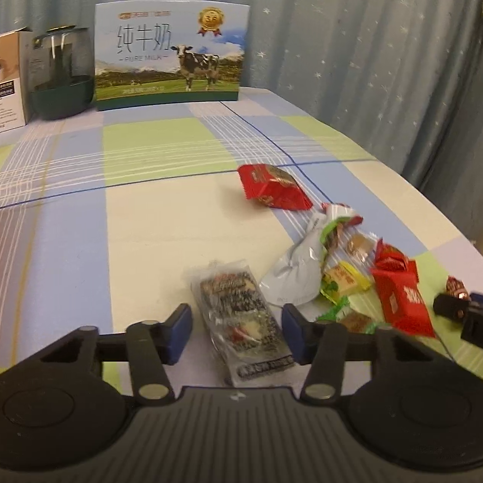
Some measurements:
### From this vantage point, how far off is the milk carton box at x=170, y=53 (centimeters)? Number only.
40.9

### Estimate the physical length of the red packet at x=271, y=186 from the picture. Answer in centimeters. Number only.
6.5

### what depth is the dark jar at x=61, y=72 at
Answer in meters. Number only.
0.346

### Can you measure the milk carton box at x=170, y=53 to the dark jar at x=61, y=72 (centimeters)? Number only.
19.3

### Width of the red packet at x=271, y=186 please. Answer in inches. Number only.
1.5

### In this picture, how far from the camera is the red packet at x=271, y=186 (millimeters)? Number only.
244

